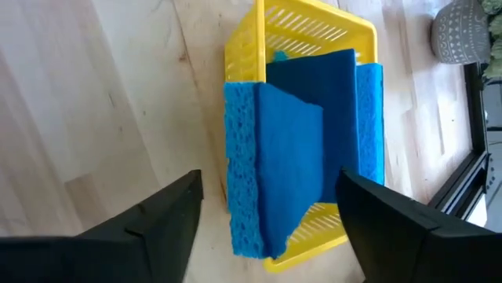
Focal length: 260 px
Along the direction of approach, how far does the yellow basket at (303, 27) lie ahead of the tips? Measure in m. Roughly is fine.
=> 0.10 meters.
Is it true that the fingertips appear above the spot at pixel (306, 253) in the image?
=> Yes.
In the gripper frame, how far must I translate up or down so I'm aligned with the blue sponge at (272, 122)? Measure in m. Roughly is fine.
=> Up by 0.02 meters.
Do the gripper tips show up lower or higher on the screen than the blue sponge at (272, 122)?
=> Lower.
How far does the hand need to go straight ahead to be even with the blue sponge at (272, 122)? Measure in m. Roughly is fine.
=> 0.02 meters.
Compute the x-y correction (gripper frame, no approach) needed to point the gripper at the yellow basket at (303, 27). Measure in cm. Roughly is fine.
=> Right by 3 centimeters; up by 7 centimeters.
